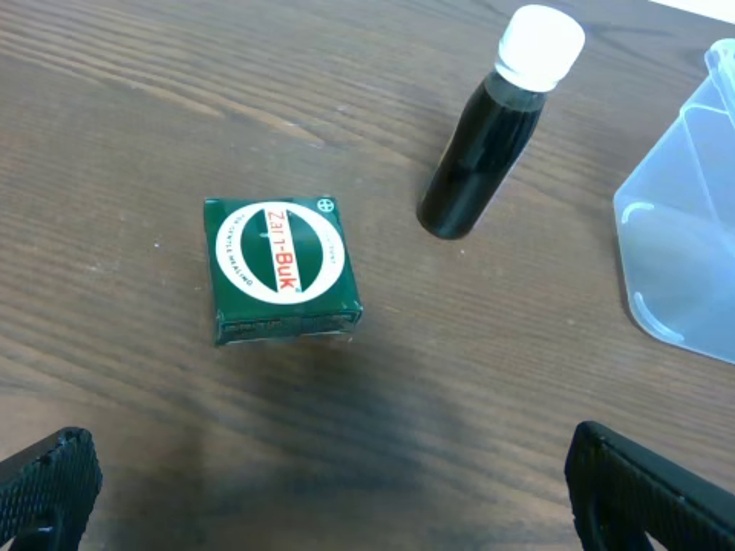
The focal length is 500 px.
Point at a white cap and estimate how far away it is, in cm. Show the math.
Location: (542, 39)
Endpoints: (506, 32), (572, 65)
Size in the image = sqrt((572 - 506)**2 + (65 - 32)**2) = 74 px
Actual size ~ 2.9 cm
Depth = focal length * actual size / size in the image = 500 * 2.9 / 74 = 19.6 cm
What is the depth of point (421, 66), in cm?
36.5
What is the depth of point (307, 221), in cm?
22.7
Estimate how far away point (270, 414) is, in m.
0.203
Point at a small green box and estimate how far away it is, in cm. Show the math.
Location: (284, 290)
Endpoints: (209, 272), (348, 258)
Size in the image = sqrt((348 - 209)**2 + (272 - 258)**2) = 140 px
Actual size ~ 6.0 cm
Depth = focal length * actual size / size in the image = 500 * 6.0 / 140 = 21.4 cm
